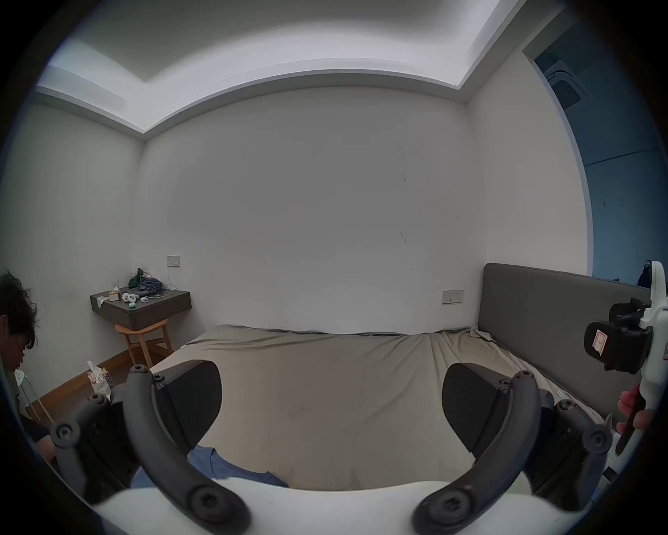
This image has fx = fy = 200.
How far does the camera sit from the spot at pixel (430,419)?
The spot at pixel (430,419) sits about 50.8 cm away.
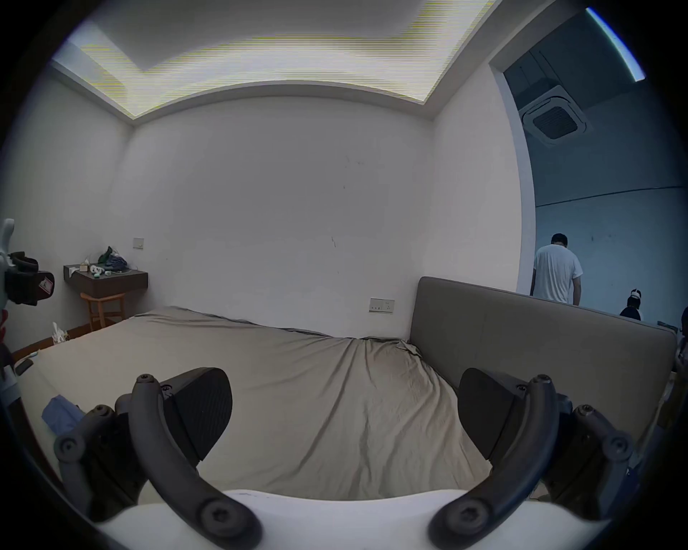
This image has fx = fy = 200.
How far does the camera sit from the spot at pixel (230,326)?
The spot at pixel (230,326) sits about 122.8 cm away.
